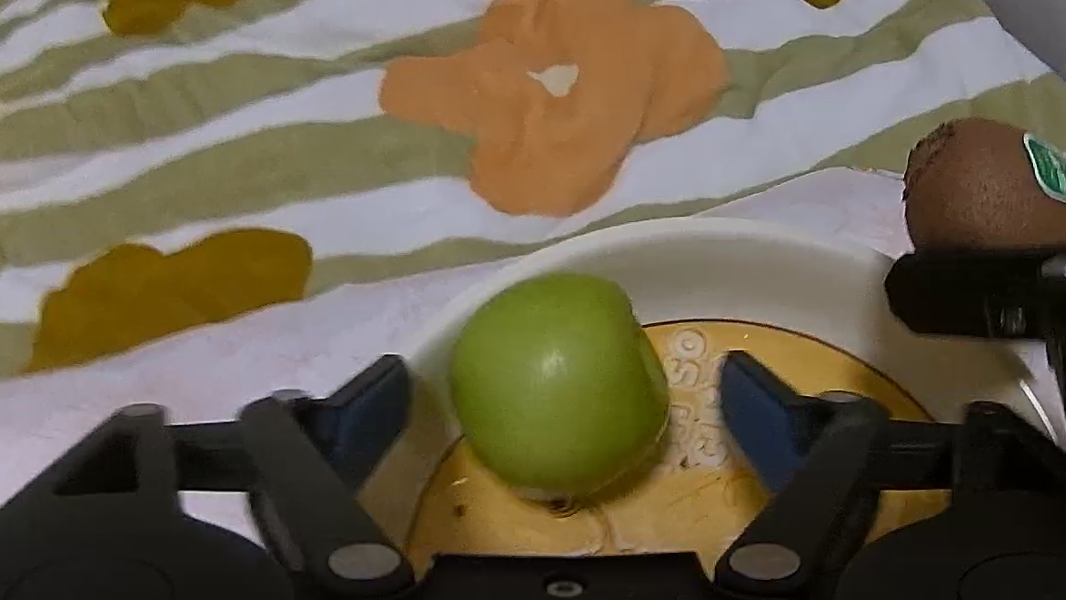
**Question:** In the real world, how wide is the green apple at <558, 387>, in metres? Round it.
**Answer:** 0.05

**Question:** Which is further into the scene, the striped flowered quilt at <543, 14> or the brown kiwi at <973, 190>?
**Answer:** striped flowered quilt

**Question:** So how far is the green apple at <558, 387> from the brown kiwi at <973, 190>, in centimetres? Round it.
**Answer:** 10

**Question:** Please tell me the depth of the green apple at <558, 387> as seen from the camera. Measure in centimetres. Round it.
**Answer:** 14

